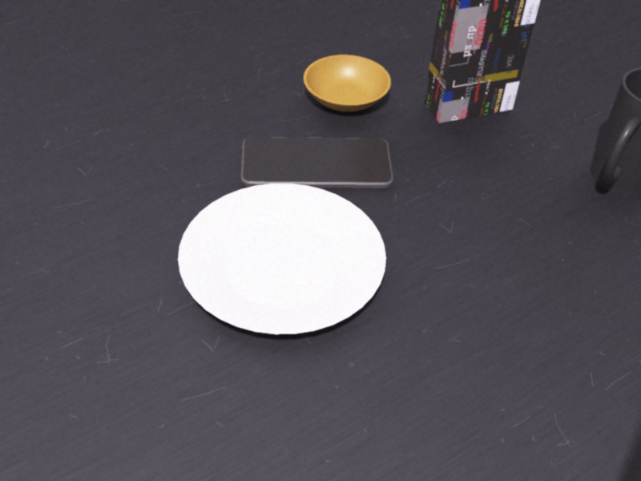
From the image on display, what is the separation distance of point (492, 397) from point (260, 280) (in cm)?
22.8

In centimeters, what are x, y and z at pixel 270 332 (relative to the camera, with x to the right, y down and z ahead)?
(-4.2, 7.7, 67.7)

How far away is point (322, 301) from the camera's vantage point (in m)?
0.720

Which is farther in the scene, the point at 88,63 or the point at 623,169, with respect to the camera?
the point at 88,63

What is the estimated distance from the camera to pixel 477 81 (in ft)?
2.938

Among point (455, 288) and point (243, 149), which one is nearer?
point (455, 288)

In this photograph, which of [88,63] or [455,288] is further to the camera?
[88,63]

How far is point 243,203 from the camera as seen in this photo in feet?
2.603

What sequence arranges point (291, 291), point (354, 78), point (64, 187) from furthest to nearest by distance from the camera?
point (354, 78)
point (64, 187)
point (291, 291)

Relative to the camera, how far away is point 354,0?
111.0 centimetres

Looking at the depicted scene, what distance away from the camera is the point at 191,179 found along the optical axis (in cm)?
83.8

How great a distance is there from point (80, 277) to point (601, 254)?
0.493 m

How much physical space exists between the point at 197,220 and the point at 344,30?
41.0 cm

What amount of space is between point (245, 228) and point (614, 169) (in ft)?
1.197

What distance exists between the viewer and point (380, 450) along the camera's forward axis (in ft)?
2.052

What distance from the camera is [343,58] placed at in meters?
0.963

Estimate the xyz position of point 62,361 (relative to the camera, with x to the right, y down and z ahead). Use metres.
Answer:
(-0.214, 0.100, 0.672)

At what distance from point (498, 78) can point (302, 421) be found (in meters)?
0.468

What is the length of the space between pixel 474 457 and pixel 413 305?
0.508ft

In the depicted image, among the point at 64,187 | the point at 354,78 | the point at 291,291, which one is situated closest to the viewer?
the point at 291,291

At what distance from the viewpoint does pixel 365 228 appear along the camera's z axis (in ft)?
2.532

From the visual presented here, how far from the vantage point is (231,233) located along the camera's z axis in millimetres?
774

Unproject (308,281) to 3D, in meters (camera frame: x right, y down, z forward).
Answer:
(-0.011, 0.038, 0.739)
